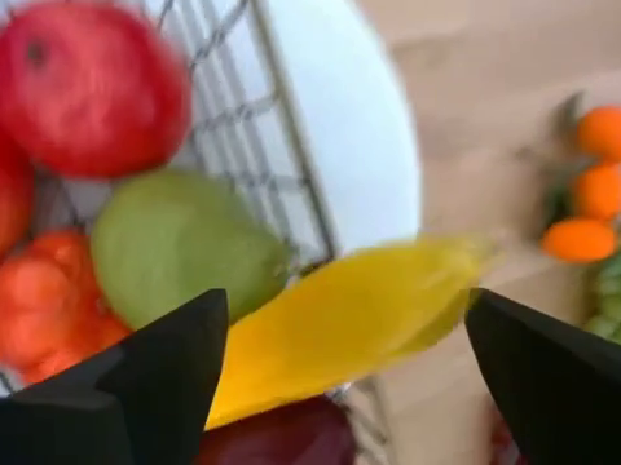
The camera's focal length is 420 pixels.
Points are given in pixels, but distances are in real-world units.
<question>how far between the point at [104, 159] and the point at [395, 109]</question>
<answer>Approximately 176 mm.</answer>
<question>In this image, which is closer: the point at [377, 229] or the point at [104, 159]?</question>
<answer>The point at [104, 159], it seems.</answer>
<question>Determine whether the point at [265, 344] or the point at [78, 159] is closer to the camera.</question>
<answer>It's the point at [265, 344].</answer>
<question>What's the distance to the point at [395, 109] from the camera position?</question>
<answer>About 267 mm.</answer>
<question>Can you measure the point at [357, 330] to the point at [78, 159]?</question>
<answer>Just about 126 mm.</answer>
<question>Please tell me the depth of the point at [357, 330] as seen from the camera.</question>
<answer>Close to 126 mm.</answer>
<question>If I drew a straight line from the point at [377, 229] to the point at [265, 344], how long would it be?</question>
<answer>It comes to 159 mm.</answer>
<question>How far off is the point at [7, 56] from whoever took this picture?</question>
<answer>Its depth is about 149 mm.</answer>
